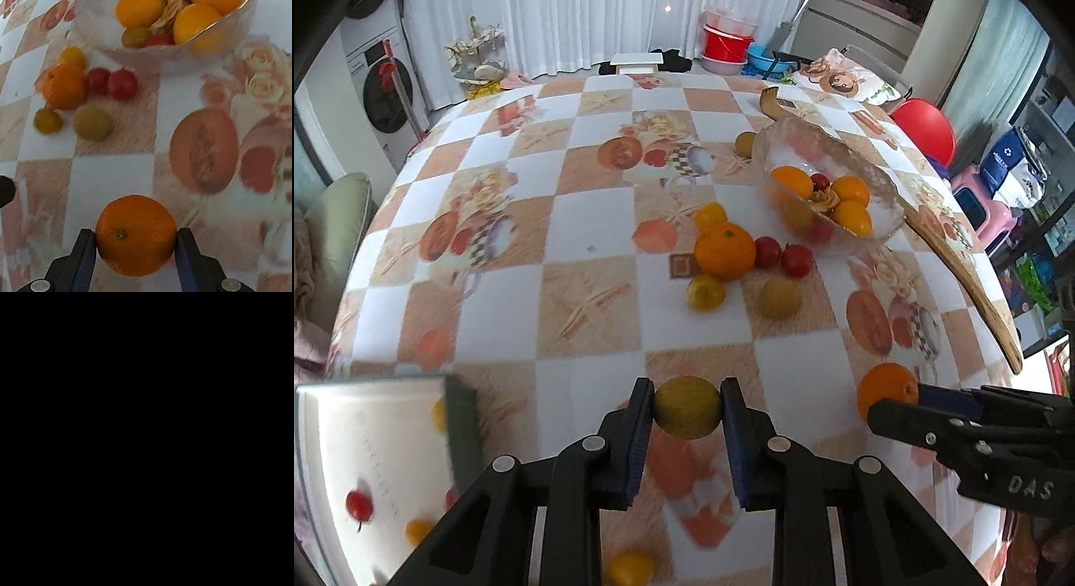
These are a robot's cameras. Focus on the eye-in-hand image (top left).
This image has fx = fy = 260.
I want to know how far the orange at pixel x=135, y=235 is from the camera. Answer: Around 108 millimetres.
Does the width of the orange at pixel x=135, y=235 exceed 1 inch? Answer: Yes.
